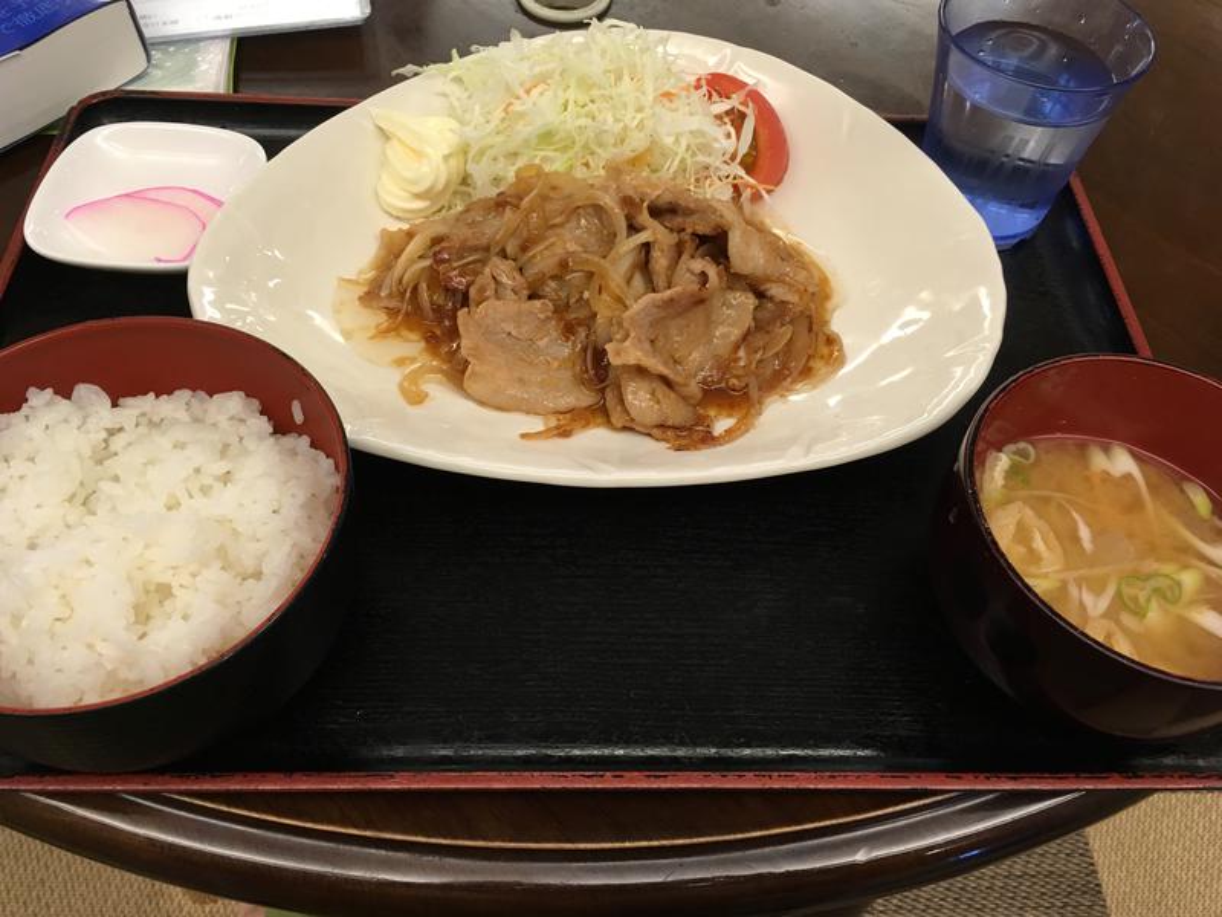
range to the meat with glaze (m)	0.424
point (385, 381) vs the tomato slice farther	tomato slice
the small white dish z distance from camera (m)	0.476
sensor-to-shredded cabbage distance (m)	0.493
farther from camera (point (181, 512) vs point (889, 95))	point (889, 95)
distance from the small white dish @ (133, 173) to the tomato slice @ (766, 129) (m)	0.231
